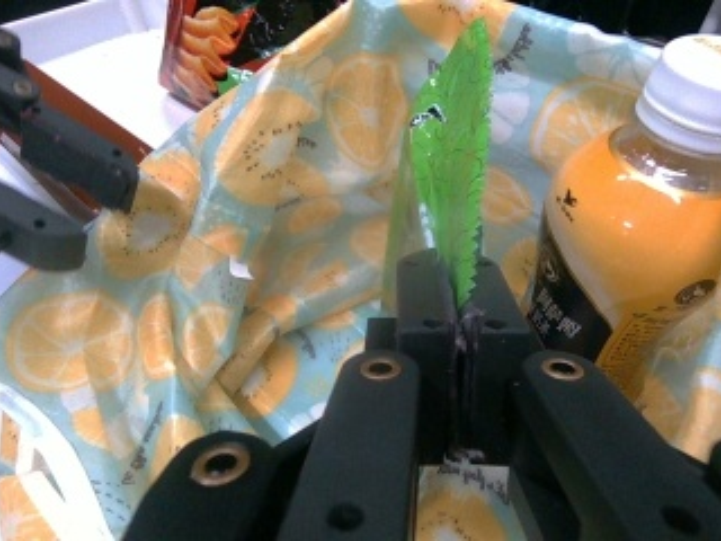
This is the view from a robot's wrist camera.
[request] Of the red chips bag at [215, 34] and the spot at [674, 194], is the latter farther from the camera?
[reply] no
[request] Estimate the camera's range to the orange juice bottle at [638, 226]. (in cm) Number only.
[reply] 12.3
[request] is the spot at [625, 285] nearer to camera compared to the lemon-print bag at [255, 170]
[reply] yes
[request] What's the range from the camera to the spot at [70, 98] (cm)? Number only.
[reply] 31.2
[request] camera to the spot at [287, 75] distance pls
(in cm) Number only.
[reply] 18.1
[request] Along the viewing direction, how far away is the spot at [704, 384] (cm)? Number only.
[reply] 10.0
